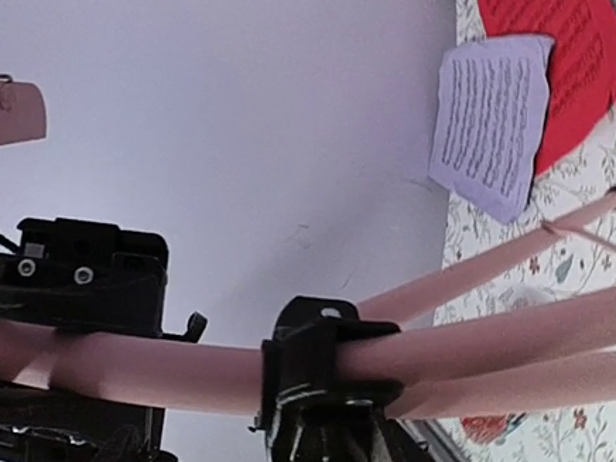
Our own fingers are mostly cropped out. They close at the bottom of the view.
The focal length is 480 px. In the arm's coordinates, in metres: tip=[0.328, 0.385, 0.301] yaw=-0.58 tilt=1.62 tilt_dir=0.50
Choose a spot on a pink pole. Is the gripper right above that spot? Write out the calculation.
Pink pole: at (464, 271)
Where the gripper would land: (257, 445)
Error right in the picture ≈ 0.034 m
Error up in the picture ≈ 0.088 m
Picture right, in the arm's axes = (cos(yaw), sin(yaw)) = (cos(-0.58), sin(-0.58)) = (0.836, -0.548)
Picture up, in the arm's axes = (-sin(yaw), cos(yaw)) = (0.548, 0.836)
Move = error right * picture right + error up * picture up = 0.034 * (0.836, -0.548) + 0.088 * (0.548, 0.836) = (0.077, 0.055) m
Goal = tip + move = (0.328, 0.385) + (0.077, 0.055) = (0.405, 0.440) m
Length of the move = sqrt(0.077^2 + 0.055^2) = 0.095 m
Lined up (within 0.02 m)? 0.095 >= 0.02, so no
